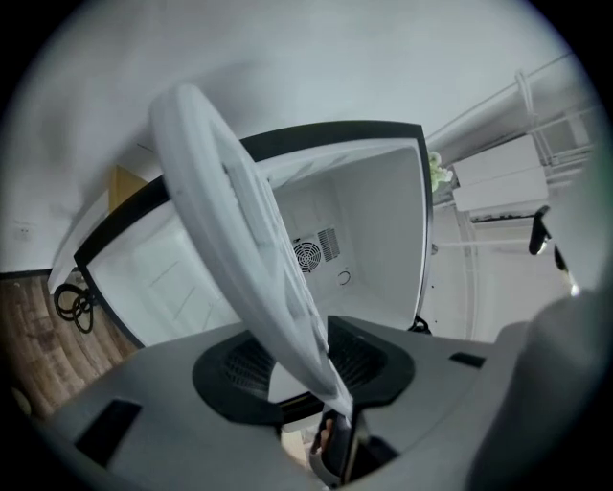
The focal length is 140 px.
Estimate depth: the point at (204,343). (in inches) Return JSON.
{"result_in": 2.1}
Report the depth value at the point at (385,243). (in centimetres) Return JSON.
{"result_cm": 27.2}
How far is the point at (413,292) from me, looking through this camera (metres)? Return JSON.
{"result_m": 0.246}
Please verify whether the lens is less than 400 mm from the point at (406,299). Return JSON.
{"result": true}
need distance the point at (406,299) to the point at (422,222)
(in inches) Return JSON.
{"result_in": 7.2}
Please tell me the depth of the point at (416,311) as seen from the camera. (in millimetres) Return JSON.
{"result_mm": 255}
